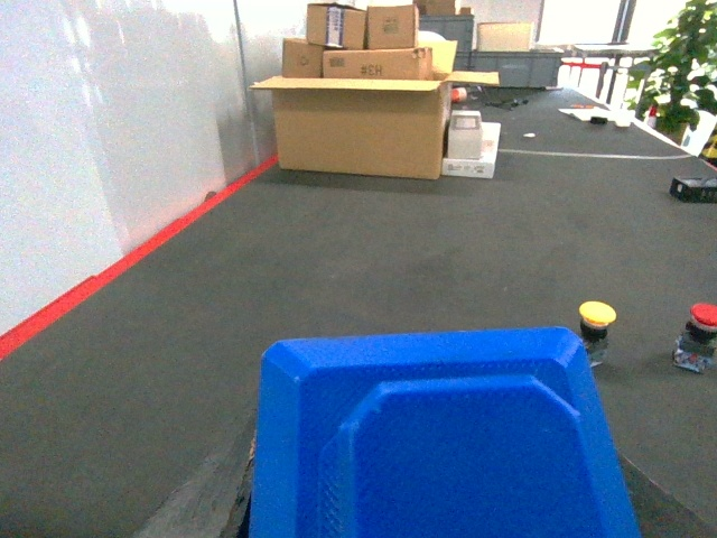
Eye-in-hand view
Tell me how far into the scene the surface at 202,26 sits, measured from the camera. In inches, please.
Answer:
Around 41.4 in
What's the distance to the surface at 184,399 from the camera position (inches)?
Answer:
Around 20.8 in
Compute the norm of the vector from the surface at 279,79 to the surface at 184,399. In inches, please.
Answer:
Around 37.8 in
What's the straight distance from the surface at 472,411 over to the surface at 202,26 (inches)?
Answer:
Around 48.5 in
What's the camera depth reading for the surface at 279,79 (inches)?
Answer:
Around 47.5 in
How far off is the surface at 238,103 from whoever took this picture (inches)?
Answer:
Around 48.8 in
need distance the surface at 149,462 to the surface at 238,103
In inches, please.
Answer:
Around 41.0 in
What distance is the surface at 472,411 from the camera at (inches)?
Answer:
Around 2.4 in
